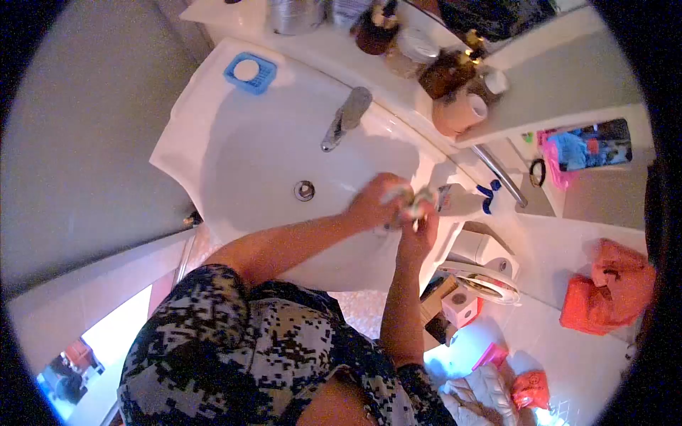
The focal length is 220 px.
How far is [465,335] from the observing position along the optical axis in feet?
4.069

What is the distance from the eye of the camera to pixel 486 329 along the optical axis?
112.3 cm

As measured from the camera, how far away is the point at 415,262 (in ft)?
1.180

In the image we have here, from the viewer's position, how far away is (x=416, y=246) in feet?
1.164

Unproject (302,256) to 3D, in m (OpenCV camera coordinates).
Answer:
(-0.041, 0.066, 0.340)

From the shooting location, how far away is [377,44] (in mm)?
233

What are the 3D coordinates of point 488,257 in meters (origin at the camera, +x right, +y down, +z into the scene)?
(0.642, 0.171, 0.695)

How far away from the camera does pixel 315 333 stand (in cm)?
21.9

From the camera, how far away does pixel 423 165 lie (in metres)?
0.521

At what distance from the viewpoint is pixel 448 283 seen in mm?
815

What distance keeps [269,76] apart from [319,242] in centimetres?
41.0

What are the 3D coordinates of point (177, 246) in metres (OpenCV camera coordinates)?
(-0.919, 0.195, 1.092)

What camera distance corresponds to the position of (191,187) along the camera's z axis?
43.1 centimetres
